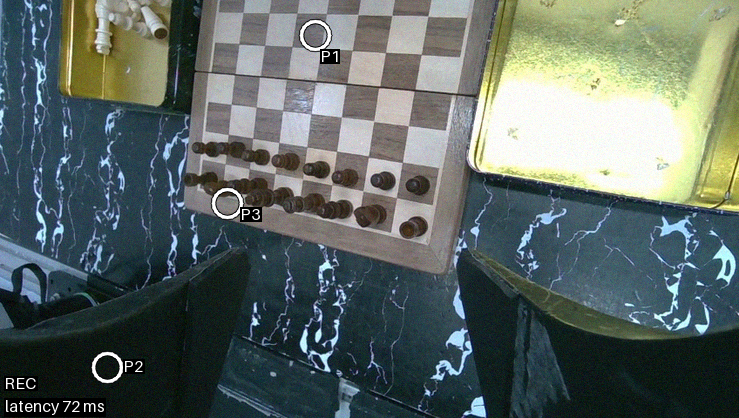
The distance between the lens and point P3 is 0.383 metres.
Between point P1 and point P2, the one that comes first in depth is point P2.
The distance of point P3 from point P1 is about 0.184 metres.
